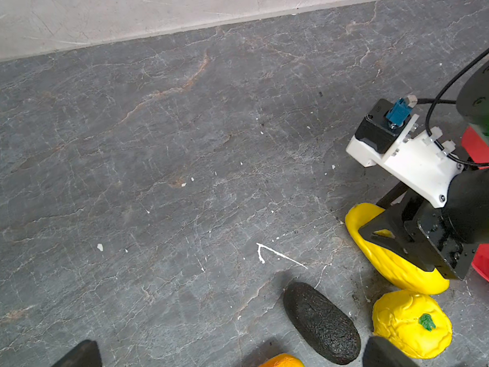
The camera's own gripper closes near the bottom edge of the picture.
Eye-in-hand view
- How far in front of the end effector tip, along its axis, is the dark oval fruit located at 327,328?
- 0.138 m
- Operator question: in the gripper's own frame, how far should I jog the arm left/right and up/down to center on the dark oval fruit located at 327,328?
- right by 0.101 m, then down by 0.150 m
